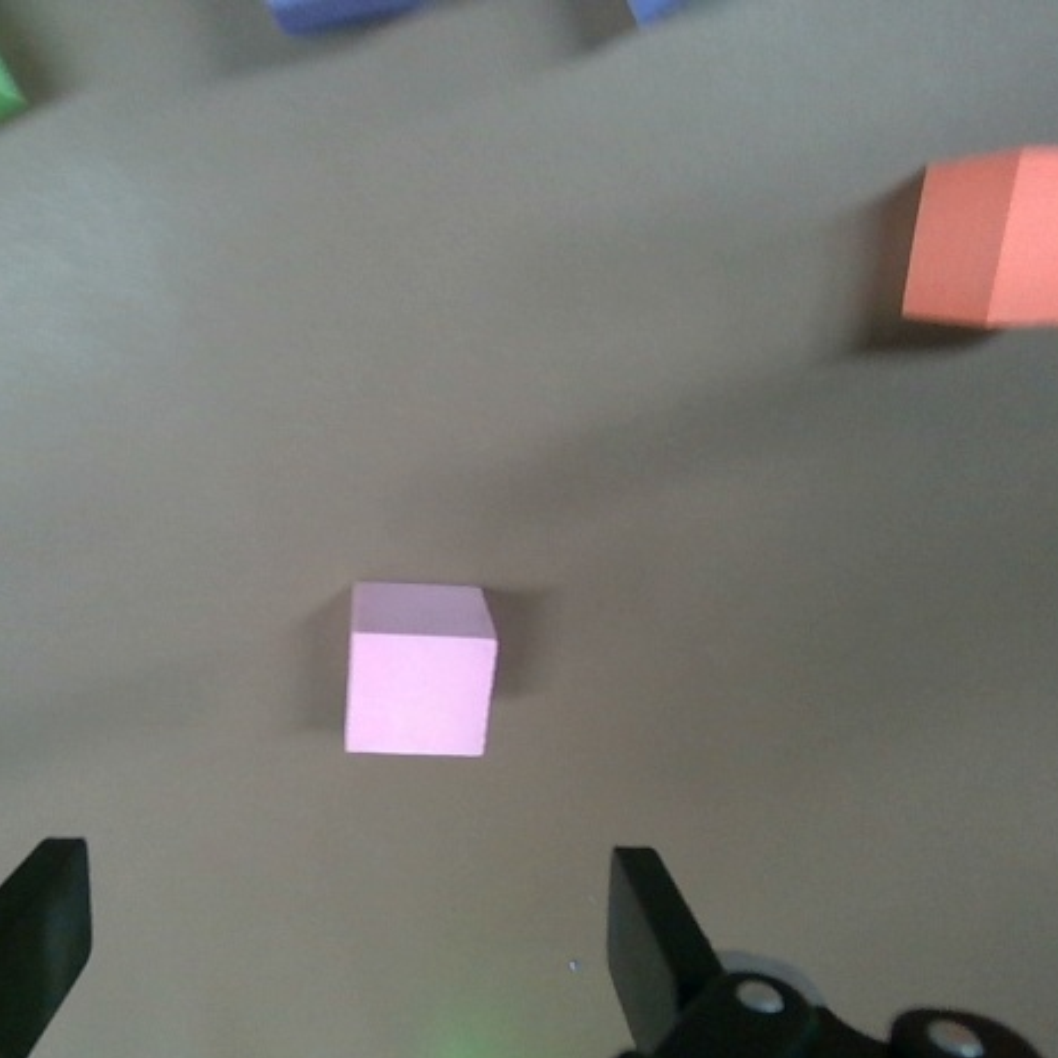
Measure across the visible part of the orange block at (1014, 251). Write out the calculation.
True span ≈ 6.4 cm
Opposite edges: (1014, 151), (1014, 327)
Span in pixels = 327 − 151 = 176 px
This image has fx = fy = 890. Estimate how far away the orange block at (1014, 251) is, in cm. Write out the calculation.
Distance from the camera = focal length × true span ÷ span in pixels = 890 × 6.4 ÷ 176 = 32.4 cm
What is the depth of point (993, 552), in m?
0.438
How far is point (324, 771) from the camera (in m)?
0.471
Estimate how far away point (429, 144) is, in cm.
37.0
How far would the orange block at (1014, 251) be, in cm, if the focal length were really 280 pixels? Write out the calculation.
Distance from the camera = focal length × true span ÷ span in pixels = 280 × 6.4 ÷ 176 = 10.2 cm
